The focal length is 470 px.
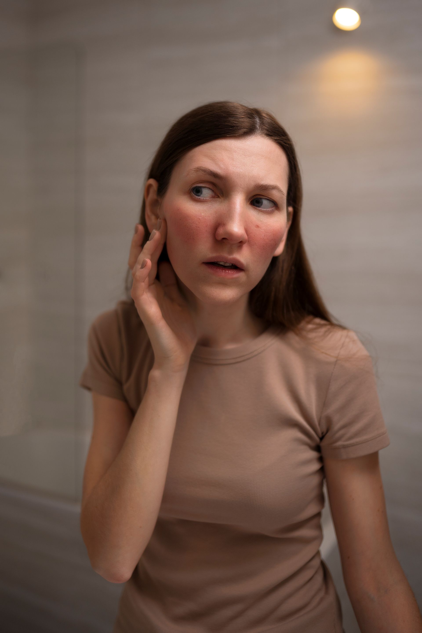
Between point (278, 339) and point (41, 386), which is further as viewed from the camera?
point (41, 386)

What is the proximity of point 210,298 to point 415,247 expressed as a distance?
0.79 m

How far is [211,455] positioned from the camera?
739 millimetres

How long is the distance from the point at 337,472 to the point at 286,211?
1.40 ft

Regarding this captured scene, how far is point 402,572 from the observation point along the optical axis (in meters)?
0.71

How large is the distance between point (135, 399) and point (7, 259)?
0.64 m

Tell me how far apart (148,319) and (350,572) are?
507 mm

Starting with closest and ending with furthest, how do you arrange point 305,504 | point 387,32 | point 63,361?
point 305,504
point 387,32
point 63,361

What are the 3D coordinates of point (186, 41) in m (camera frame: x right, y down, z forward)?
(-0.08, -0.92, 1.56)

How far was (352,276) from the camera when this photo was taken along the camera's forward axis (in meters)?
1.36

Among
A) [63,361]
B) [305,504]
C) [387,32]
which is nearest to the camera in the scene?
[305,504]

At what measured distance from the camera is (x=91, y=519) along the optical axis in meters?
0.71

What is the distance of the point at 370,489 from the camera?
2.39ft

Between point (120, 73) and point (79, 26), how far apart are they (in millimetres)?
211

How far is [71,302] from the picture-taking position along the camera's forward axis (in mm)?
1591

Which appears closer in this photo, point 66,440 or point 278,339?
point 278,339

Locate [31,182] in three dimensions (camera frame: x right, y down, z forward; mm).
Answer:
(-506, -379, 1321)

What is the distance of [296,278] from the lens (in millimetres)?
864

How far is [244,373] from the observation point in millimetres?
783

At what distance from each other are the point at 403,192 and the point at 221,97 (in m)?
0.69

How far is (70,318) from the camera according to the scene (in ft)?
5.22

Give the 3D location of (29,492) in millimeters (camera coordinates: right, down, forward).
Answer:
(-521, 504, 1342)

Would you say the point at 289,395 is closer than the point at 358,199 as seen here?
Yes
